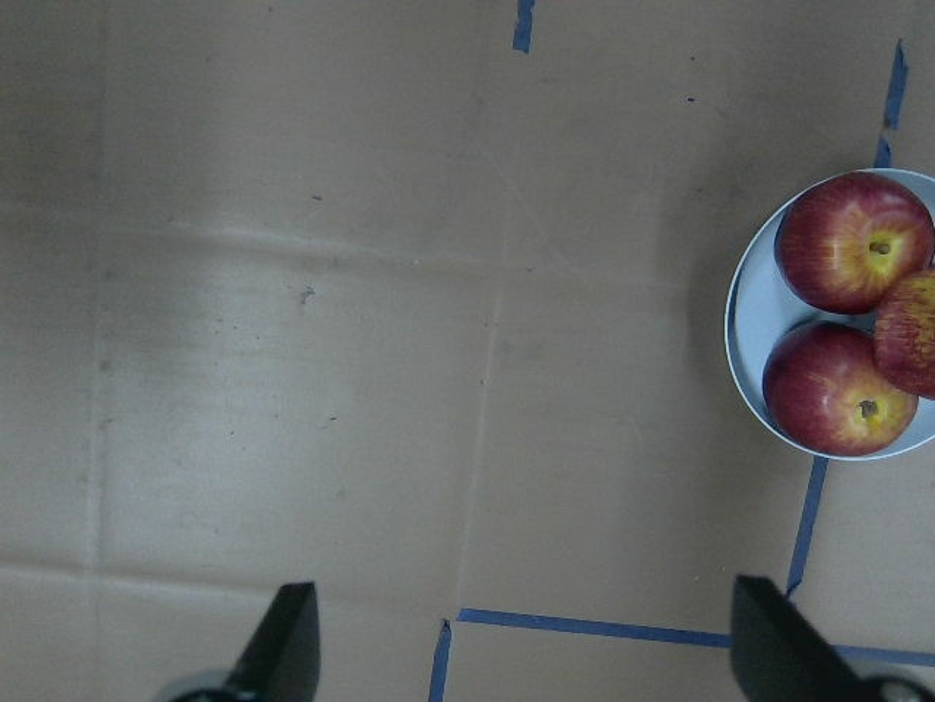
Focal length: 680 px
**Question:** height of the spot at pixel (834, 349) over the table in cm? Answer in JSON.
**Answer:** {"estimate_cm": 6.3}

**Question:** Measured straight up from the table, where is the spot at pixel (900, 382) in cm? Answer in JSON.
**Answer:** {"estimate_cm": 8.9}

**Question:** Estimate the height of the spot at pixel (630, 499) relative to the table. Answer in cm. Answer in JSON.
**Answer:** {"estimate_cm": 0.0}

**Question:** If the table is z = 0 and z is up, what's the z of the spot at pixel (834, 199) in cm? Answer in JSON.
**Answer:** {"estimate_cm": 6.5}

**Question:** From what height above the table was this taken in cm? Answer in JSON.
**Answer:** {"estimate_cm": 43.3}

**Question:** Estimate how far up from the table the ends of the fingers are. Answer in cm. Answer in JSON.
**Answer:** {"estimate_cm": 28.3}

